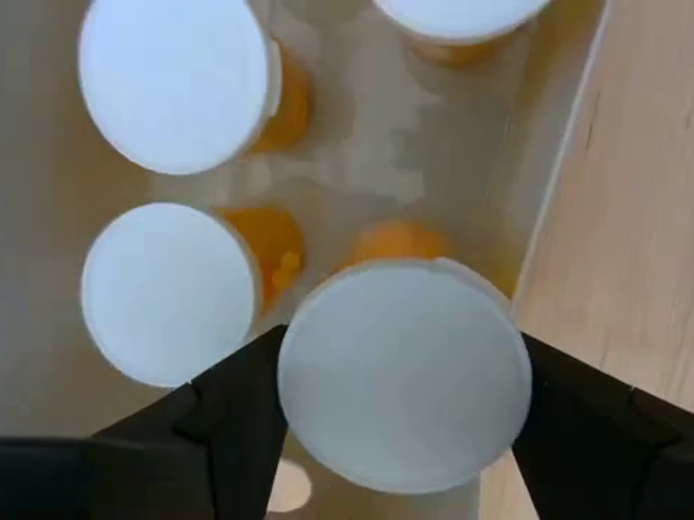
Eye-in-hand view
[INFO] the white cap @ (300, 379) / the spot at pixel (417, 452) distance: 2.5 cm
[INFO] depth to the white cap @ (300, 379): 8.1 cm
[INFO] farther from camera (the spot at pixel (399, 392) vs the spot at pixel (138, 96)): the spot at pixel (138, 96)
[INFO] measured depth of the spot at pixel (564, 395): 7.4 cm
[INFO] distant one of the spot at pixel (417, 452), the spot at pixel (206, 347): the spot at pixel (206, 347)
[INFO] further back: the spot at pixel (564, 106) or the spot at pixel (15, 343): the spot at pixel (15, 343)
